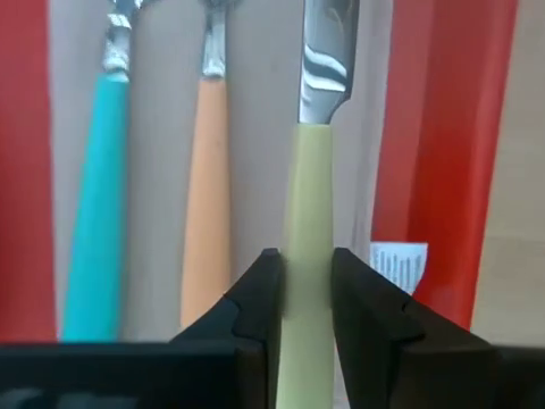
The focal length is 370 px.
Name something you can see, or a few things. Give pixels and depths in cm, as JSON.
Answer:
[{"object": "blade", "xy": [321, 57], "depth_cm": 11.1}, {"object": "white sticker", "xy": [399, 267], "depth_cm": 14.8}, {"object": "beige napkin", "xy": [254, 148], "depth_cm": 13.9}, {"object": "teal-handled utensil", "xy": [94, 192], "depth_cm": 12.9}, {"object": "orange-handled utensil", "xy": [203, 192], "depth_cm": 13.6}, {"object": "pale yellow-handled knife", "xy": [313, 138], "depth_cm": 10.8}]

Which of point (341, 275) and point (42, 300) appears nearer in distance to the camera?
point (341, 275)

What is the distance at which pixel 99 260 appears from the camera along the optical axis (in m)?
0.132

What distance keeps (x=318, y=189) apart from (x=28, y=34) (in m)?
0.115

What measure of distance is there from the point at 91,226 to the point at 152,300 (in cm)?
3.7

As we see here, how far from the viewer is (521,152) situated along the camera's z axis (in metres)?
0.159

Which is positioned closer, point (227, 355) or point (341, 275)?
point (227, 355)

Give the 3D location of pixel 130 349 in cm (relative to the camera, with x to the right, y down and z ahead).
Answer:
(-1.4, 1.4, 3.5)

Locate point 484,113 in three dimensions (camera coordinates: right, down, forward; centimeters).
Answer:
(7.8, -3.4, 13.7)

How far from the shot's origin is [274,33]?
0.436ft

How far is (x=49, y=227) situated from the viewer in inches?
5.50

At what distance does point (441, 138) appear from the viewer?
144 mm

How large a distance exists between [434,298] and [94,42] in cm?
16.1

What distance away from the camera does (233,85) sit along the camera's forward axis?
5.32 inches

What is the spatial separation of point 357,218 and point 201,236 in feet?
0.199

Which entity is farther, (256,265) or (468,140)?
(468,140)

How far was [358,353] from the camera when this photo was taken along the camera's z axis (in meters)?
0.077

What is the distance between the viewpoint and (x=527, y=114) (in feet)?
0.515
